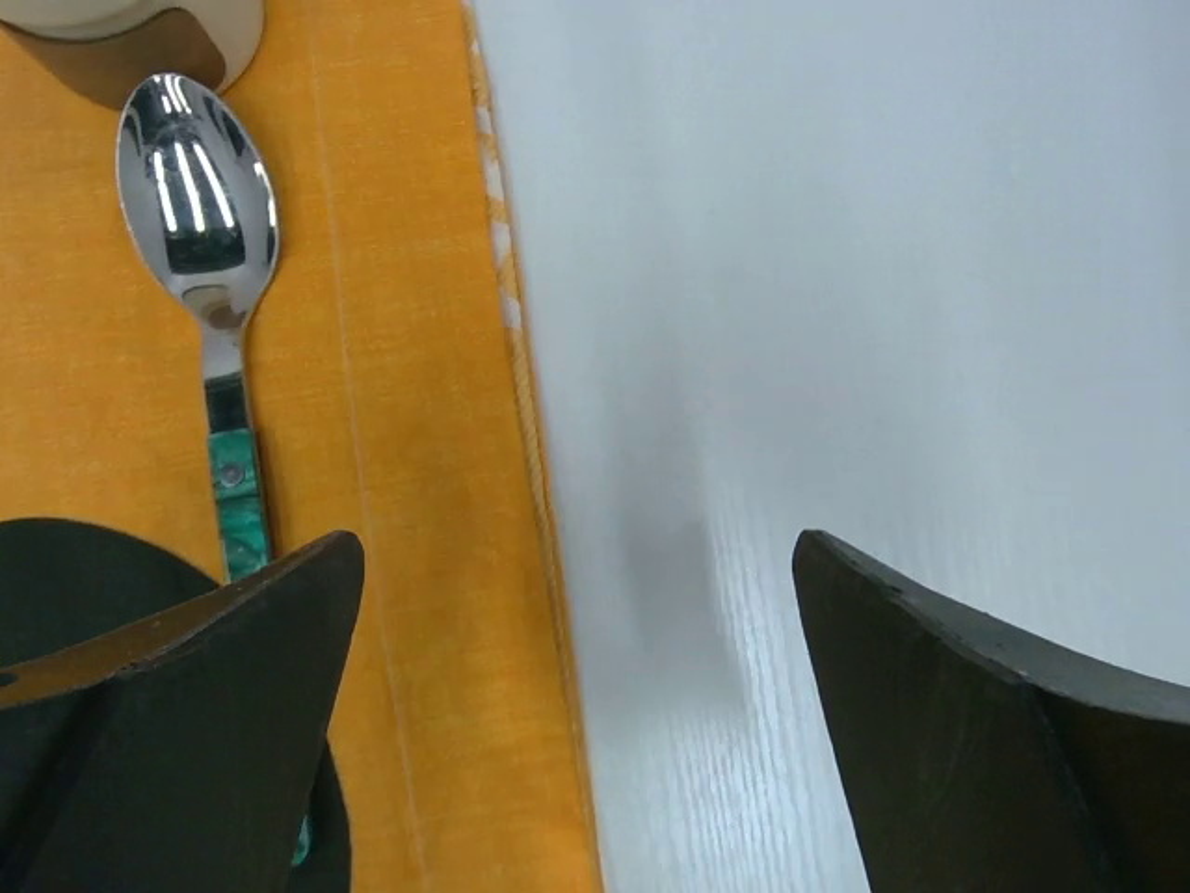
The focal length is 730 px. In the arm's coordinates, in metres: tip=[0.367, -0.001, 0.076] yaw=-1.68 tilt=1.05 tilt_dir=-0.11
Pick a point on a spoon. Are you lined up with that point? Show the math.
Spoon: at (201, 205)
Where the gripper would land if lowered straight down: (575, 561)
Gap right in the picture ~ -0.103 m
Gap up in the picture ~ 0.093 m
Picture right, in the arm's axes = (cos(yaw), sin(yaw)) = (cos(-1.68), sin(-1.68)) = (-0.109, -0.994)
Picture up, in the arm's axes = (-sin(yaw), cos(yaw)) = (0.994, -0.109)
Move = gap right * picture right + gap up * picture up = -0.103 * (-0.109, -0.994) + 0.093 * (0.994, -0.109) = (0.104, 0.092) m
New position = tip + move = (0.367, -0.001) + (0.104, 0.092) = (0.471, 0.091) m
Distance to move = sqrt(0.104**2 + 0.092**2) = 0.139 m
Lined up (within 0.02 m)? 0.139 >= 0.02, so no
